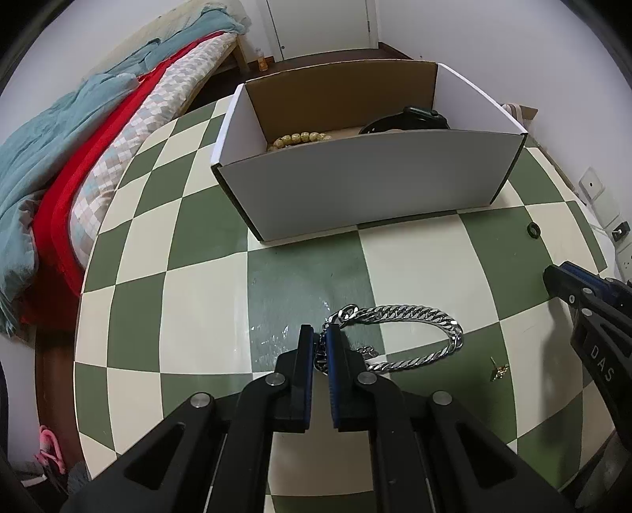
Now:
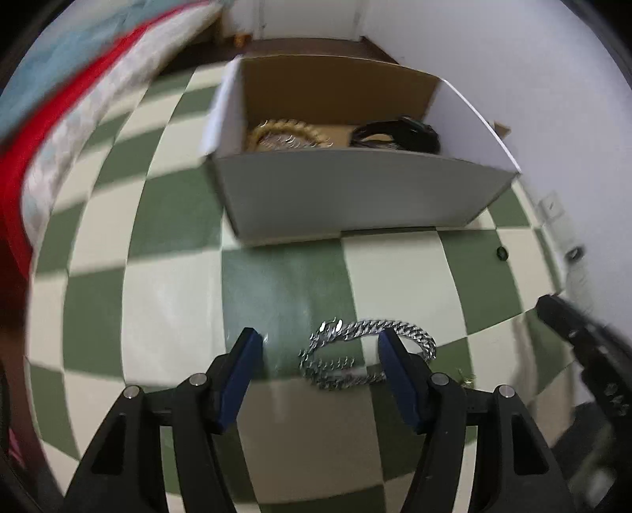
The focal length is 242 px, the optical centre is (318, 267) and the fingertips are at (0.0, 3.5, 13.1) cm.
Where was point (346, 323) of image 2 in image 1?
[363, 309]
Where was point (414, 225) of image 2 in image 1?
[433, 211]
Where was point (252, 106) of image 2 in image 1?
[266, 125]
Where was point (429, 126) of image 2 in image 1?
[435, 112]
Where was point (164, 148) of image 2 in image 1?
[196, 169]
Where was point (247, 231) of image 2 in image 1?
[267, 232]
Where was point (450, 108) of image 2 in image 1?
[452, 90]
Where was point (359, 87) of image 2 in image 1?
[363, 88]
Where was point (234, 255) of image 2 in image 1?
[258, 256]
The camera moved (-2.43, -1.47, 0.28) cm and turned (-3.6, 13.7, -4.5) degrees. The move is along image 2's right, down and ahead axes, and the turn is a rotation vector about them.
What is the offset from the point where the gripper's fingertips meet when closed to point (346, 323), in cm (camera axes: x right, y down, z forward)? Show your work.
Match in image 1: (363, 309)
Lens distortion: small
With the camera's turn undone = (363, 309) rotated by (3.6, -13.7, 4.5) degrees = (302, 294)
Disparity in x = 302 − 346 = -44 px
Pixels from centre = 302 − 318 = -16 px
Depth = (focal length × move right − pixels from centre × move ahead) ÷ disparity = (242 × (-2.43) − (-16) × 0.28) ÷ (-44) = (-588.06 − (-4.48)) ÷ (-44) = -583.58 ÷ (-44) = 13.3 cm
Right of the camera = (x − centre x) × depth ÷ focal length = (346 − 318) × 13.3 ÷ 242 = 1.5 cm
Down from the camera = (y − centre y) × depth ÷ focal length = (323 − 267) × 13.3 ÷ 242 = 3.1 cm
Offset = (right, down, depth) − fingertips = (1.5, 3.1, 13.3) − (0.0, 3.5, 13.1) = (1.5, -0.4, 0.2) cm
Between the fingers? yes
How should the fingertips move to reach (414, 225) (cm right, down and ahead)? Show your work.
Match in image 1: (433, 211)
Lens distortion: too large to triangulate
Depth ≈ 16.2 cm
Right of the camera ≈ 6.9 cm
Down from the camera ≈ -3.0 cm
Offset = (right, down, depth) − fingertips = (6.9, -3.0, 16.2) − (0.0, 3.5, 13.1) = (6.9, -6.5, 3.1) cm
Between the fingers? no
